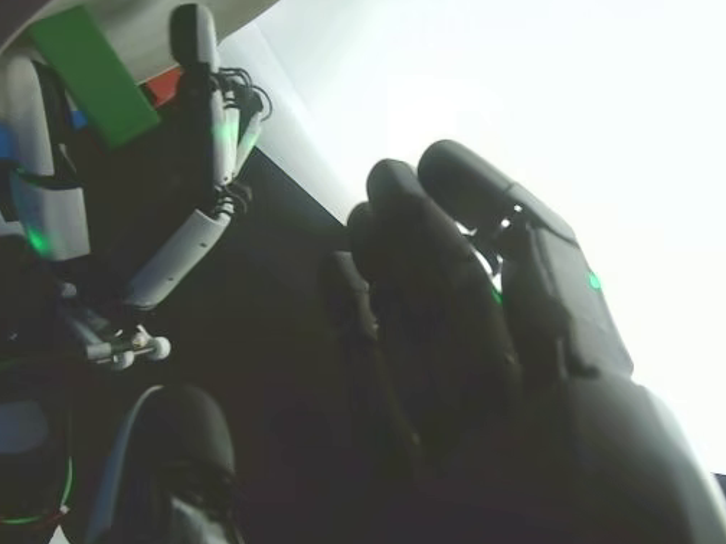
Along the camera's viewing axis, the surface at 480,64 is 445 millimeters out.
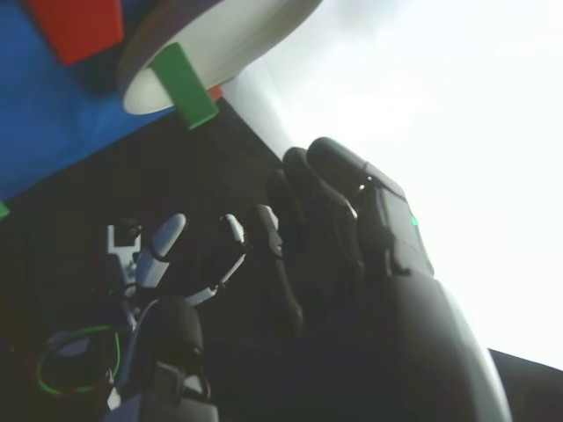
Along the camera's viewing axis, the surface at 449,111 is 414 millimeters out.
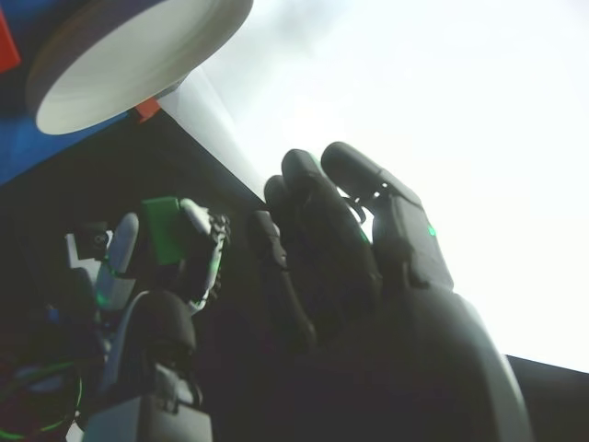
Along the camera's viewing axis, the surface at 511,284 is 559 millimeters out.
